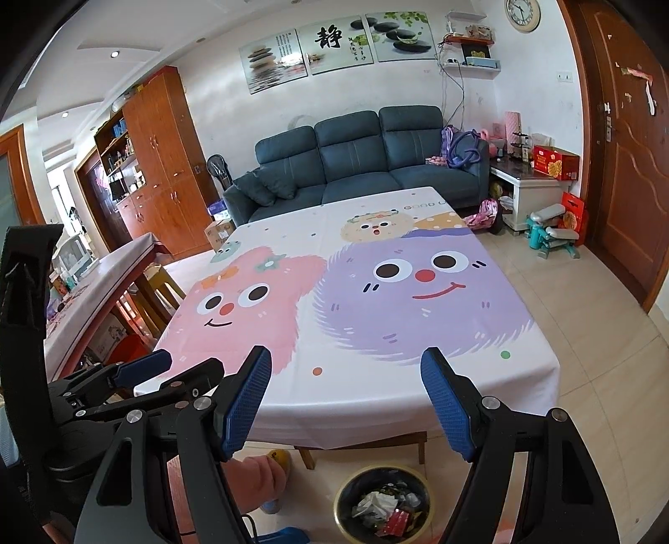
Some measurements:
**Question:** Let me know the depth of the point at (144,257). Report lengths in metres. Reply in plain English.
**Answer:** Along the camera's viewing axis, the point at (144,257) is 1.06 meters out.

**Question:** Looking at this photo, would you say the point at (213,111) is nearer to the camera than the point at (306,463)?
**Answer:** no

**Question:** I want to know how far the point at (398,146) is from the camera. Report lengths in metres. Reply in plain English.
**Answer:** The point at (398,146) appears at a camera distance of 2.12 meters.

**Question:** I want to know how far the point at (167,179) is from the camera. Report lengths in metres. Reply in plain English.
**Answer:** The estimated depth of the point at (167,179) from the camera is 2.08 meters.

**Question:** How far from the point at (213,111) is the point at (306,463)? Report lengths in metres. Reply in plain English.
**Answer:** From the point at (306,463) to the point at (213,111) it is 3.06 meters.

**Question:** What's the camera depth reading for the point at (412,102)? Report lengths in metres. Reply in plain English.
**Answer:** From the look of it, the point at (412,102) is 2.11 meters from the camera.

